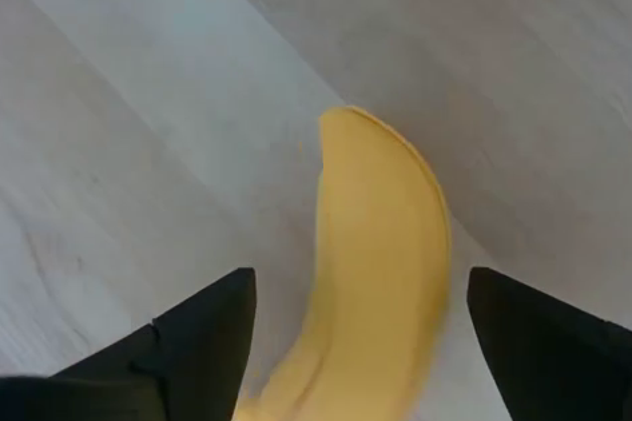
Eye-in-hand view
Quick one: fingertip distance to the yellow banana near (x=378, y=278) (millimeters)?

6 mm.

